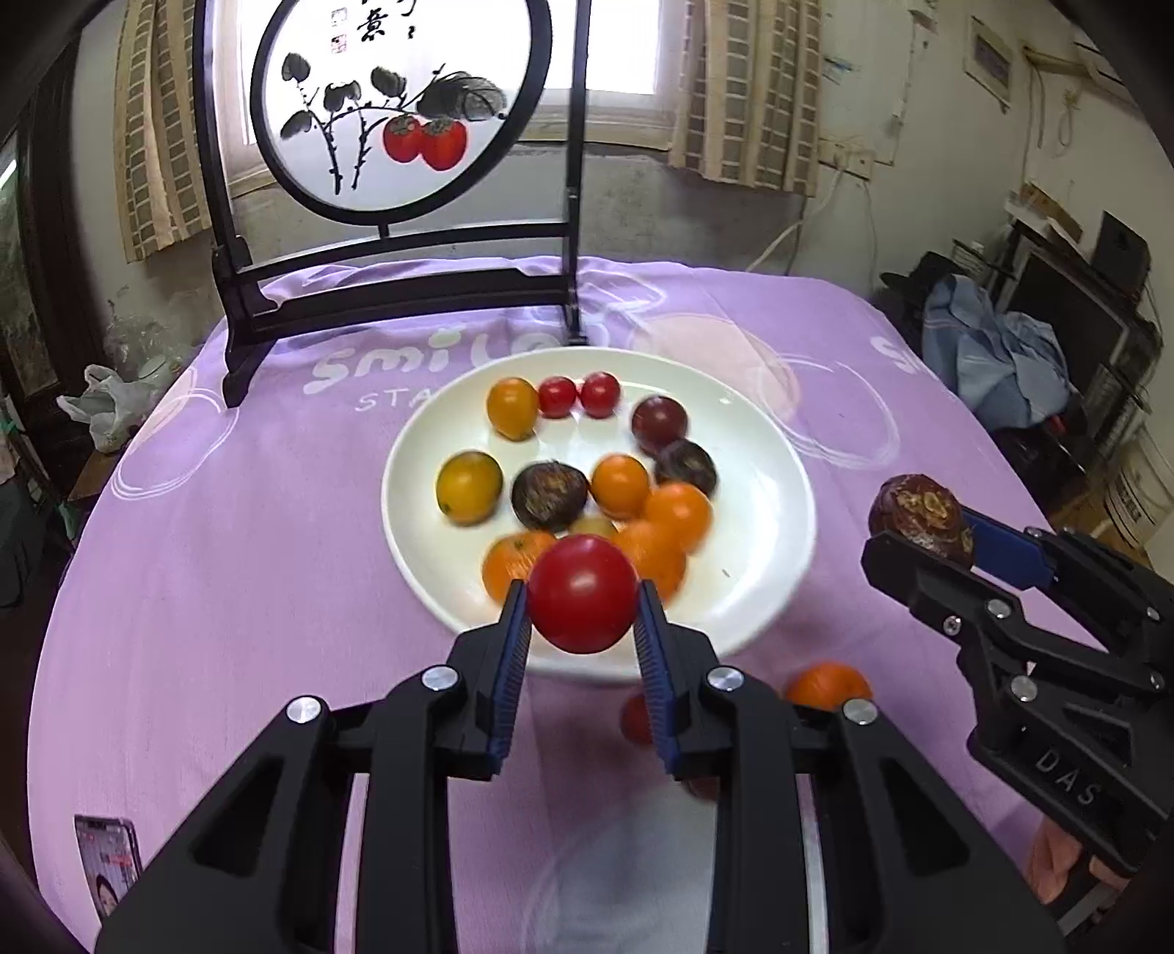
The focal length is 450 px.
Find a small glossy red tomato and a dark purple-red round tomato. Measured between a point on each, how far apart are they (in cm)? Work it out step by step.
Small glossy red tomato: pixel (580, 591), depth ≈ 10.6 cm
Dark purple-red round tomato: pixel (658, 419), depth ≈ 28.6 cm
Difference across the image ≈ 8.4 cm
Depth difference = 28.6 − 10.6 = 18.0 cm
Total distance = √(difference across the image² + depth difference²) = √(8.4² + 18.0²) = 19.9 cm
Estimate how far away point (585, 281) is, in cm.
49.3
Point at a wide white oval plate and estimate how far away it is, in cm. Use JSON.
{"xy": [752, 561], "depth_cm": 24.6}
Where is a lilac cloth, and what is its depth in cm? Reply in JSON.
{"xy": [234, 581], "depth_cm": 21.8}
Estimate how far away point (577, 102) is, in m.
0.269
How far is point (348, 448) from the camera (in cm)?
29.9
